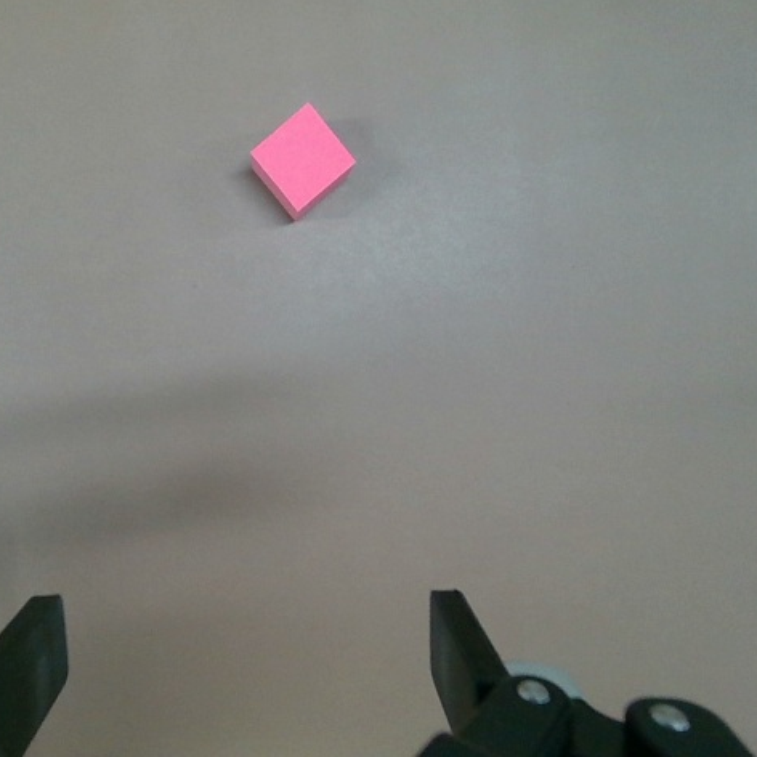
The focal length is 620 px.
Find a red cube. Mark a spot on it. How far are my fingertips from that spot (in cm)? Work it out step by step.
Where the fingertips would meet: pixel (250, 600), depth ≈ 16.4 cm
Red cube: pixel (302, 159), depth ≈ 47.1 cm
Forward = object depth - fingertip depth = 47.1 - 16.4 = 30.7 cm
Right of the fingertips ≈ 1.9 cm
Down from the fingertips ≈ -22.3 cm
Distance = √(forward² + right² + down²) = √(30.7² + 1.9² + (-22.3)²) = 38.0 cm
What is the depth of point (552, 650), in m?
0.589
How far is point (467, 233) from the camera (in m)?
0.537
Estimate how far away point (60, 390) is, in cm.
55.6
